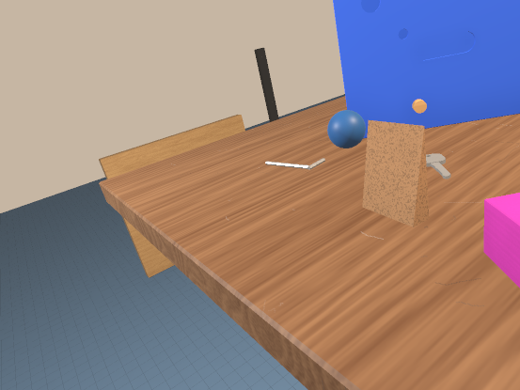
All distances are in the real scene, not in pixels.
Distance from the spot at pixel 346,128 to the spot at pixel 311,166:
0.055 m
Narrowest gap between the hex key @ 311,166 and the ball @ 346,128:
0.026 m
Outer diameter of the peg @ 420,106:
0.013 m
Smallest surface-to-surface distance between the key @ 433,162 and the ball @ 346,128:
0.073 m
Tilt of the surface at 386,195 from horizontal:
77 deg
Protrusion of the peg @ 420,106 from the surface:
0.010 m
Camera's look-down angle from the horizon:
21 deg
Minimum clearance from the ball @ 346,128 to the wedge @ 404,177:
0.123 m
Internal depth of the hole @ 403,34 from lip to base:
0.005 m
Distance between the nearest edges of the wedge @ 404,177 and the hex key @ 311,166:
0.103 m
